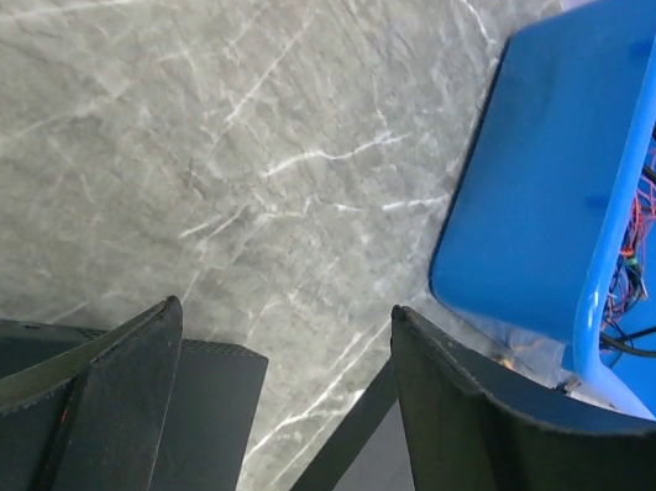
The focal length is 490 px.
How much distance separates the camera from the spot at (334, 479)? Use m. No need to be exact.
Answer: 0.29
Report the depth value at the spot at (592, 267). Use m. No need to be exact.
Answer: 0.27
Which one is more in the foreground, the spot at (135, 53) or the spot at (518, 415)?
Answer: spot at (518, 415)
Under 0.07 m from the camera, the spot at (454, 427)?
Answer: no
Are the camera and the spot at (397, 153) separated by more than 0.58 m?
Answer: no
